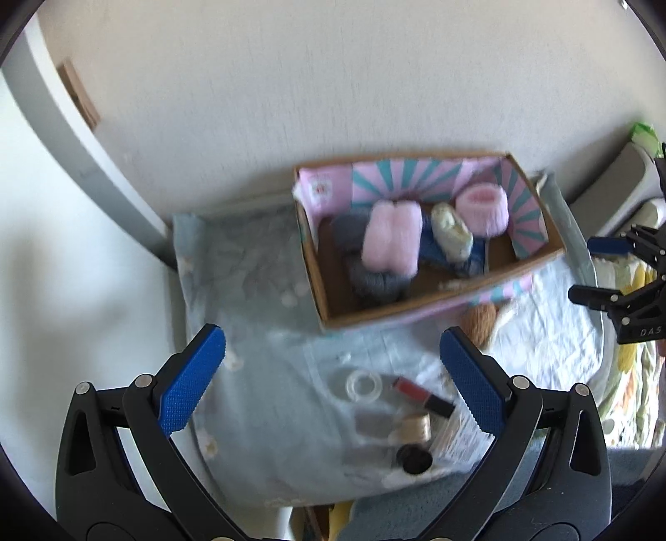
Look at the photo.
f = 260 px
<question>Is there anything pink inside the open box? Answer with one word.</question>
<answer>Yes</answer>
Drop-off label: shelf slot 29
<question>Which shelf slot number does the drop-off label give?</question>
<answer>The label gives shelf slot 29.</answer>
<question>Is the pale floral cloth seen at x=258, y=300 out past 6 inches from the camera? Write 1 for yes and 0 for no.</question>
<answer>1</answer>
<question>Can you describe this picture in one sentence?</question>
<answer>A gripper with blue pads reaches toward an open cardboard box of soft, rolled fabric items, with a few small objects lying in front of it on a pale cloth.</answer>
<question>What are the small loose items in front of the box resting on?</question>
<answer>A pale grey-blue cloth</answer>
